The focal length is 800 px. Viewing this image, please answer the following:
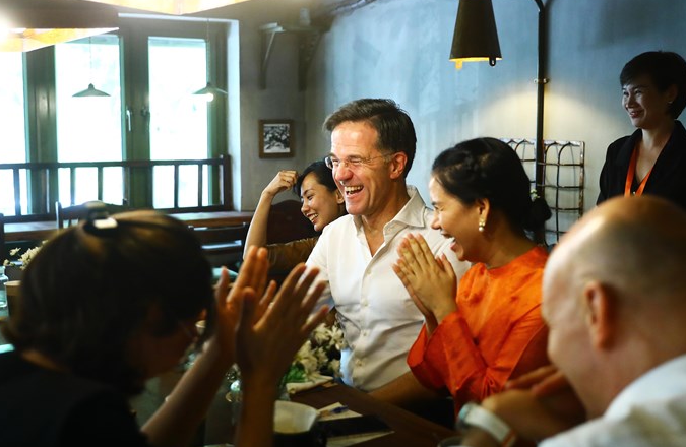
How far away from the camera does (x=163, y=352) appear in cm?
120

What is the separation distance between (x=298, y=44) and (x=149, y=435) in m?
6.30

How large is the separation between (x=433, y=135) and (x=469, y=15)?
1.34 m

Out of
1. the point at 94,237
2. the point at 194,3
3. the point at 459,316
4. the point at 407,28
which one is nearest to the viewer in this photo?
the point at 94,237

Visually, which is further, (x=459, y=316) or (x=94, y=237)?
(x=459, y=316)

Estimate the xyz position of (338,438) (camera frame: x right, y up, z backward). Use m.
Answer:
(-0.01, -0.47, -1.75)

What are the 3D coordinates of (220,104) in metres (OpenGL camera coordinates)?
(-1.14, 1.11, -7.46)

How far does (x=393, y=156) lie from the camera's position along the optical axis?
2.71m

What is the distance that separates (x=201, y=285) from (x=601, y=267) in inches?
22.6

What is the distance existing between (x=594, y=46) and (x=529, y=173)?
878 millimetres

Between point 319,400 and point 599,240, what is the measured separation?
45.6 inches

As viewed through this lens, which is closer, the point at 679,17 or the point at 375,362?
the point at 375,362

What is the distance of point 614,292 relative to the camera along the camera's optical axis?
99 centimetres

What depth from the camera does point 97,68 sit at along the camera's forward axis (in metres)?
6.85

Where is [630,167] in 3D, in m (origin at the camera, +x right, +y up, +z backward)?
(1.26, 0.25, -3.57)

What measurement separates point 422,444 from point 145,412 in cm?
63

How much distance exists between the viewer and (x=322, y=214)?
363 centimetres

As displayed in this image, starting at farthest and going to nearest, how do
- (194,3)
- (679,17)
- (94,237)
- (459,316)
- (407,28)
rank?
(407,28)
(679,17)
(194,3)
(459,316)
(94,237)

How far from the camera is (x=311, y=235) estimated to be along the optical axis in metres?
4.83

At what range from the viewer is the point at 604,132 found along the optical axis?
449cm

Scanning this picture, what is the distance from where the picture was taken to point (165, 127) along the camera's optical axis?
23.7ft

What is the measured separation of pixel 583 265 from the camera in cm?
103

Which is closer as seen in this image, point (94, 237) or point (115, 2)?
point (94, 237)
